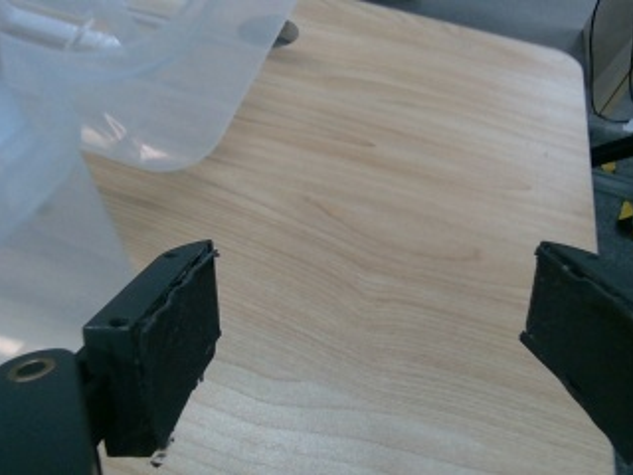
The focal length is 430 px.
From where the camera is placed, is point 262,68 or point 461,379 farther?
point 262,68

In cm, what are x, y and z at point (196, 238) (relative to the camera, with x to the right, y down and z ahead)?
(-6.0, 0.1, 21.9)

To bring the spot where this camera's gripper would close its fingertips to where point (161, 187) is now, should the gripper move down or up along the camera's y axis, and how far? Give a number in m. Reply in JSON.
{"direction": "up", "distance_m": 0.036}

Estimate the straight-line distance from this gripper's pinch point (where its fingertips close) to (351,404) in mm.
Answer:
87

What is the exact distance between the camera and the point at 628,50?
1.17 metres

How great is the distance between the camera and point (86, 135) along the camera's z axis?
0.25 metres

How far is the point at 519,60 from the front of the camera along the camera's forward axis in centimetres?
34.2

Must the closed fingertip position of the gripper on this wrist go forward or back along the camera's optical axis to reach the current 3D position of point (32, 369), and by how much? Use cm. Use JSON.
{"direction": "back", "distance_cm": 4.8}

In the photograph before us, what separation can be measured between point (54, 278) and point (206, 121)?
0.13m

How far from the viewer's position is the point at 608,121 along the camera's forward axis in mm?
1275

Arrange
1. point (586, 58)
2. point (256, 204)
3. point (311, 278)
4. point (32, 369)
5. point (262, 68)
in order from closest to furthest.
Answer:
point (32, 369) < point (311, 278) < point (256, 204) < point (262, 68) < point (586, 58)

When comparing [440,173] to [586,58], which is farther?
[586,58]

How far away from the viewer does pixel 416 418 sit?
0.17 meters

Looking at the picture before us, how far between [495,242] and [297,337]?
4.71 inches

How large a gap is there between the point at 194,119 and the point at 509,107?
218 millimetres

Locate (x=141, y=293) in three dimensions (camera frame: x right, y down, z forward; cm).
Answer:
(-3.1, 1.0, 7.6)

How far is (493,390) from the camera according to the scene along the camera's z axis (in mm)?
181

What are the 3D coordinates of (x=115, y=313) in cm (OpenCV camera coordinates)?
(-3.2, 1.2, 7.0)

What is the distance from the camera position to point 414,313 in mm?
201

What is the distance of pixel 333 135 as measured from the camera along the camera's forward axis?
0.27 meters

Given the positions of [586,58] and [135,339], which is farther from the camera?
[586,58]

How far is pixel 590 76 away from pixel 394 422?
5.086ft

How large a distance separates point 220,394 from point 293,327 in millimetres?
41

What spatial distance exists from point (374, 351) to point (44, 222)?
0.17 metres

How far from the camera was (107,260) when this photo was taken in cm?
20.4

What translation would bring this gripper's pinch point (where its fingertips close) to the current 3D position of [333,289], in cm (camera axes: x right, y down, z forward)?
(-0.6, 1.7, 9.5)

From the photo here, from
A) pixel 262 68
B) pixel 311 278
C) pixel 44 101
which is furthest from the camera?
pixel 262 68
